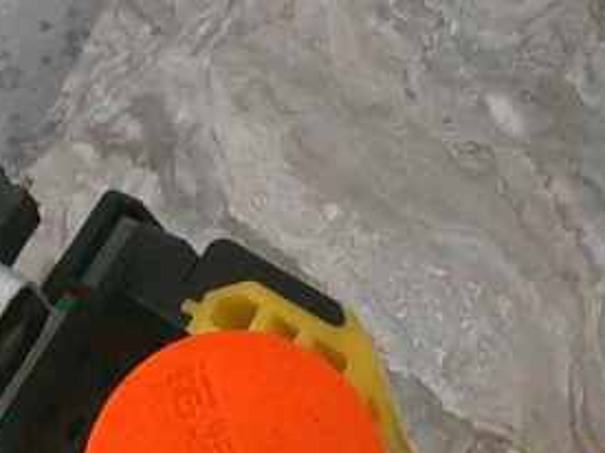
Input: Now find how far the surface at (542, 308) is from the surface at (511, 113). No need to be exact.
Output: 11 cm.
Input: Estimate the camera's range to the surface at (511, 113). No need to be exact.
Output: 46 cm.
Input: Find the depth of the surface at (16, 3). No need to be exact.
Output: 77 cm.
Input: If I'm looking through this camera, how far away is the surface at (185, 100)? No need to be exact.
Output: 63 cm.
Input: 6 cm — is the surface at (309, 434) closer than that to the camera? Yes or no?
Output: No.
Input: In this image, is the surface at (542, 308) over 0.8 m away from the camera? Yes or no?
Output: No.
